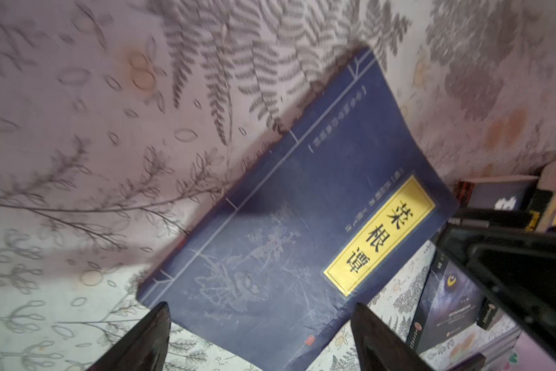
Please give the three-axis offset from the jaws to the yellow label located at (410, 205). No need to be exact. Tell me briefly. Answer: Go 121 mm right, 2 mm up and 86 mm forward.
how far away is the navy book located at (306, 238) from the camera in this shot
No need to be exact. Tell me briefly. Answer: Its depth is about 145 mm.
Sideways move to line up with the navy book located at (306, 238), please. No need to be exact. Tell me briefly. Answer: Just about 30 mm right.
